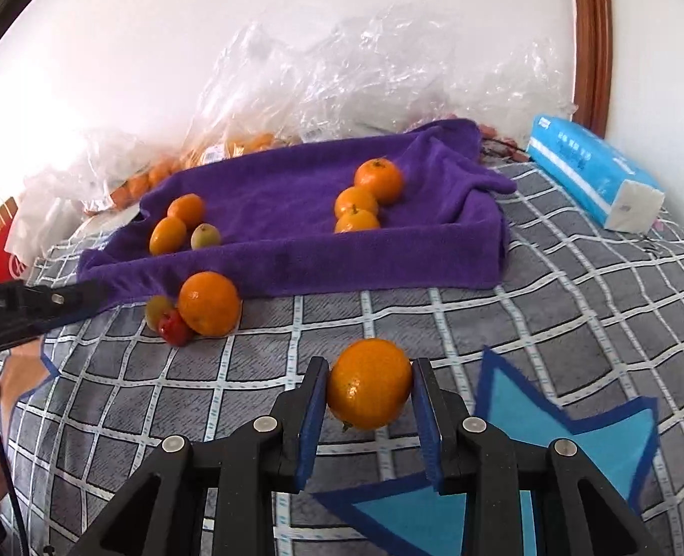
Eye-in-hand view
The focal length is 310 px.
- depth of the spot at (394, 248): 17.6 centimetres
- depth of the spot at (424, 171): 28.6 centimetres
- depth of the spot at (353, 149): 33.1 centimetres
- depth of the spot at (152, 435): 12.7 centimetres
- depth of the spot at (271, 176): 34.3 centimetres
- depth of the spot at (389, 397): 9.8 centimetres
